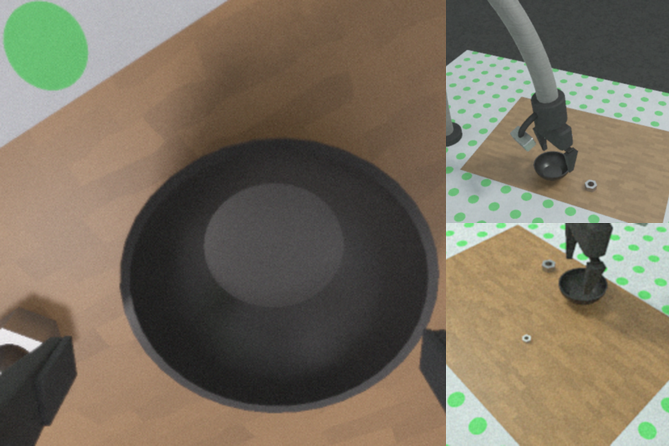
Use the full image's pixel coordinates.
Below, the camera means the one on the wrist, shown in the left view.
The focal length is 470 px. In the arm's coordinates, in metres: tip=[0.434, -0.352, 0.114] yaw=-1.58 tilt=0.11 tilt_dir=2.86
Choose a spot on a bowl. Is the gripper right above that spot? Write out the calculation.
Bowl: pixel (278, 276)
Going straight down, the gripper lands at: (248, 272)
Error right in the image: about 0.011 m
Error up in the image: about -0.002 m
Image right, in the arm's axes = (cos(yaw), sin(yaw)) = (cos(-1.58), sin(-1.58)) = (-0.009, -1.000)
Image up, in the arm's axes = (-sin(yaw), cos(yaw)) = (1.000, -0.009)
Move = error right * image right + error up * image up = 0.011 * (-0.009, -1.000) + (-0.002) * (1.000, -0.009) = (-0.002, -0.011) m
New position = tip + move = (0.434, -0.352) + (-0.002, -0.011) = (0.432, -0.363) m
Distance to move = sqrt((-0.002)^2 + (-0.011)^2) = 0.011 m
Lined up (within 0.02 m)? 0.011 < 0.02, so yes
